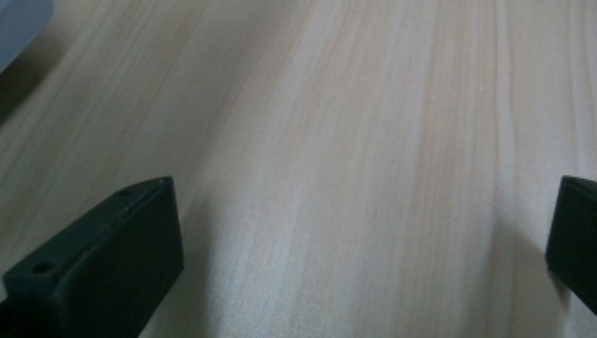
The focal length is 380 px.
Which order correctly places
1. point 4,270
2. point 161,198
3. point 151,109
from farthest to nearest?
1. point 151,109
2. point 4,270
3. point 161,198

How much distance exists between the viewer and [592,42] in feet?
0.414

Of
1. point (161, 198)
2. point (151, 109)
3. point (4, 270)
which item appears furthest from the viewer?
point (151, 109)

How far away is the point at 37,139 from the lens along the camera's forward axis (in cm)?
11.9

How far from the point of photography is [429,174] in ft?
0.351

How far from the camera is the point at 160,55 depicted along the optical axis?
132mm

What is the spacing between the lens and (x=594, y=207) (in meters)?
0.068

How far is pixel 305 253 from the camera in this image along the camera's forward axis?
9.9 centimetres

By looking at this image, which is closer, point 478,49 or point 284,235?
point 284,235

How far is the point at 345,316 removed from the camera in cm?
9.2

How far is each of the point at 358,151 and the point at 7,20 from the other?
0.317ft

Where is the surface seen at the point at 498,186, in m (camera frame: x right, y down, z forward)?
(0.057, 0.005, 0.104)

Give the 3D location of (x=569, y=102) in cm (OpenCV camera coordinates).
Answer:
(8.7, -2.1, 11.5)

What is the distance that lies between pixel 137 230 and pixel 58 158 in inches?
2.35

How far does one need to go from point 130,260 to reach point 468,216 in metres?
0.082

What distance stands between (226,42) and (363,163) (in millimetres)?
65

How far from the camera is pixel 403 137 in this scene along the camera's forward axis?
113 millimetres

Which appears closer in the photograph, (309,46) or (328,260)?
(328,260)

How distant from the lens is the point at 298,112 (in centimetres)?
11.9

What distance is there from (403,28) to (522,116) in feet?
0.166

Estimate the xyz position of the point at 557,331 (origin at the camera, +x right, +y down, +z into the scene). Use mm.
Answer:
(62, 39, 87)

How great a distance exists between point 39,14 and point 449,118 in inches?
4.69

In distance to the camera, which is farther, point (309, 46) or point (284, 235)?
point (309, 46)
